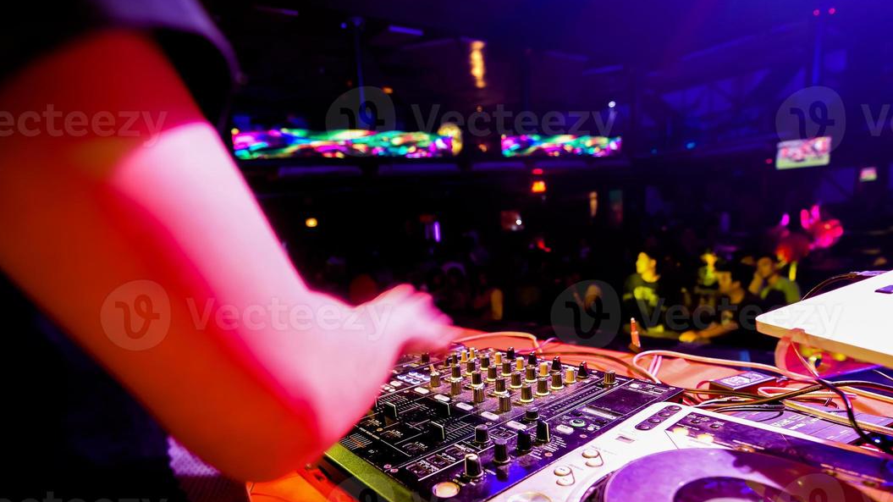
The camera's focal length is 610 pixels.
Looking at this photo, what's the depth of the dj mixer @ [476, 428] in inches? 20.7 inches
